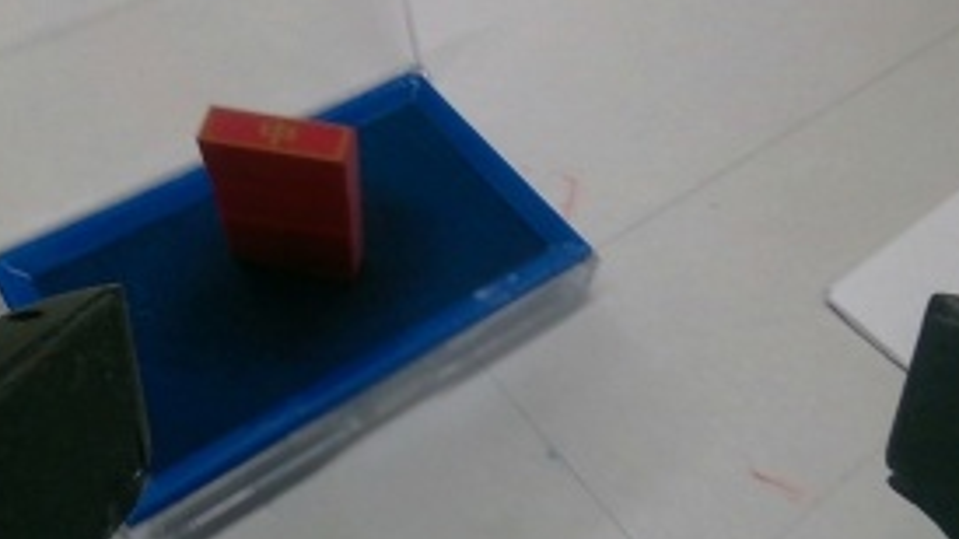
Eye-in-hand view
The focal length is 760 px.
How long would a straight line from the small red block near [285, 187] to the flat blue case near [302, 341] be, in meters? 0.038 m
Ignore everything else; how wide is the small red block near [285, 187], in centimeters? 3.3 cm, roughly.
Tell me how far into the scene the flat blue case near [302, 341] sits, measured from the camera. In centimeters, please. About 18.7 cm from the camera.
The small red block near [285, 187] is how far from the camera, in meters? Depth: 0.169 m.
